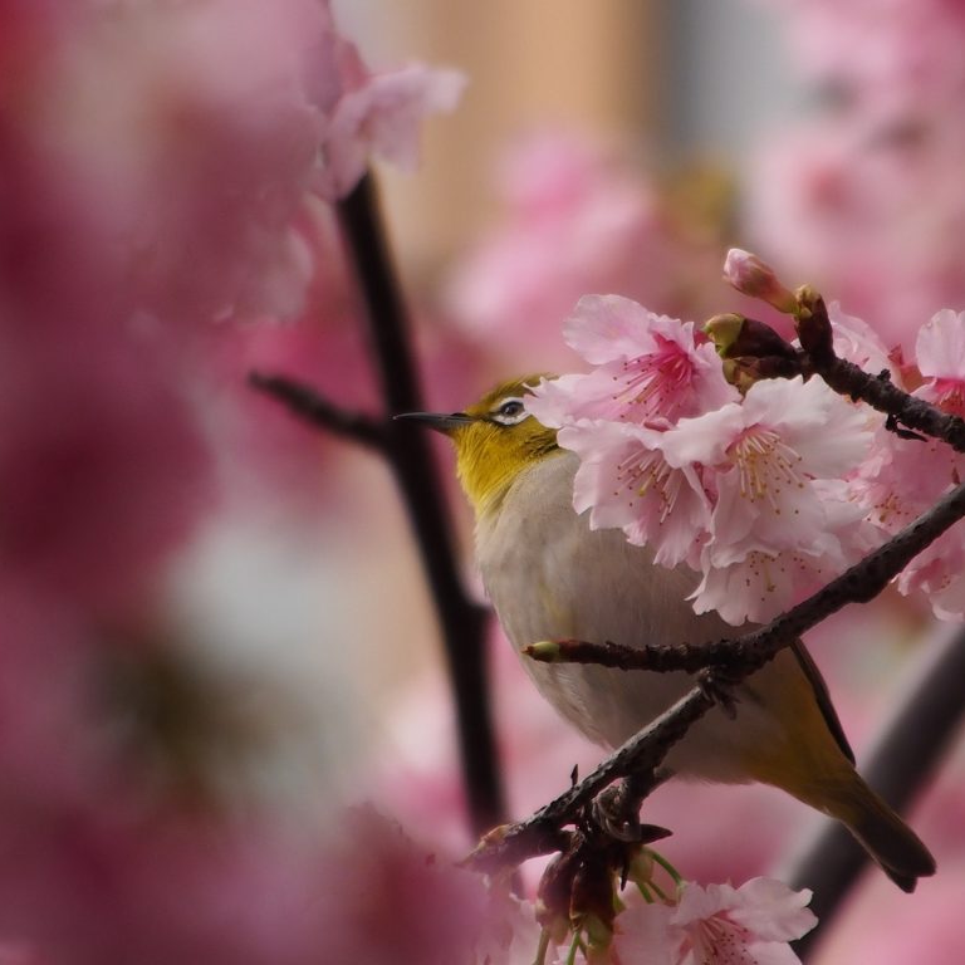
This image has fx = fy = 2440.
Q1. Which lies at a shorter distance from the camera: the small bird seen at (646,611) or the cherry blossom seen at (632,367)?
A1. The cherry blossom, I think.

